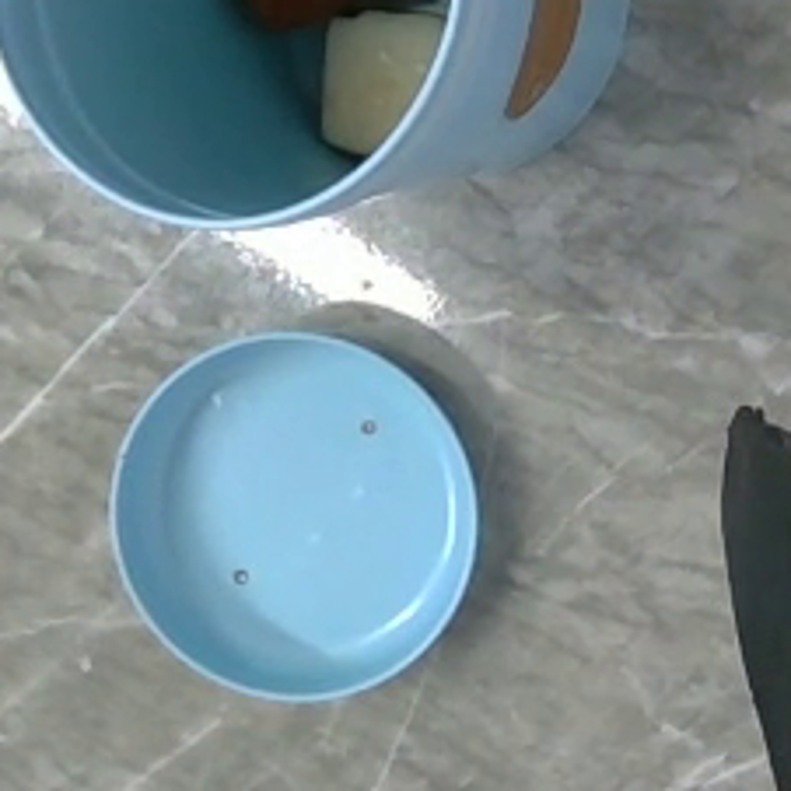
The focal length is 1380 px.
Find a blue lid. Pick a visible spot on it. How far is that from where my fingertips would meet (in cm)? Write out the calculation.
Where the fingertips would meet: at (318, 447), depth ≈ 14.9 cm
Blue lid: at (292, 512), depth ≈ 43.8 cm
Forward = object depth - fingertip depth = 43.8 - 14.9 = 28.9 cm
Right of the fingertips ≈ -1.9 cm
Down from the fingertips ≈ 5.7 cm
Total distance = √(forward² + right² + down²) = √(28.9² + (-1.9)² + 5.7²) = 29.5 cm
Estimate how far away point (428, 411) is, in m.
0.417
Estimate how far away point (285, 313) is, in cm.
44.4
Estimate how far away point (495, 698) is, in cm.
43.7
